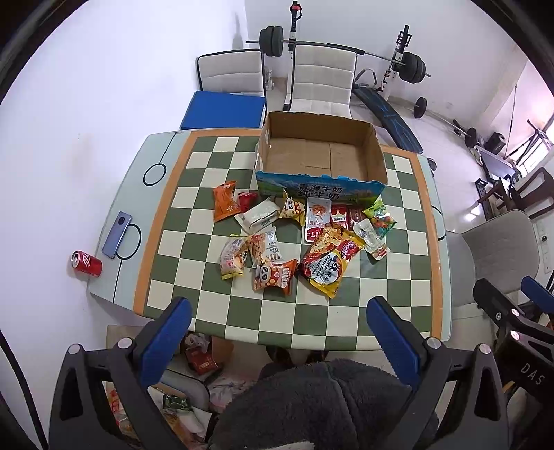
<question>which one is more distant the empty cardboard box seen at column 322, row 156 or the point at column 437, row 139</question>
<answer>Of the empty cardboard box seen at column 322, row 156 and the point at column 437, row 139, the one with the larger depth is the point at column 437, row 139.</answer>
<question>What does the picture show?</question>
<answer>A table with a green-and-white checked cloth holds snack packets and an open cardboard box, with chairs and a barbell behind it and black gripper parts in the foreground.</answer>
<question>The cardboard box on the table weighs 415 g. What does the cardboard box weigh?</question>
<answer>The cardboard box weighs 415 g.</answer>
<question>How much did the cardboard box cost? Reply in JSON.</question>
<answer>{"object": "cardboard box", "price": null, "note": "can't tell from the photo"}</answer>
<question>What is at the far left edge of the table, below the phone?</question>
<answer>It is a red can lying on its side.</answer>
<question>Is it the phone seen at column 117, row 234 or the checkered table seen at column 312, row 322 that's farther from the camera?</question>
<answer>Measured from the camera, the farther of the phone seen at column 117, row 234 and the checkered table seen at column 312, row 322 is the phone.</answer>
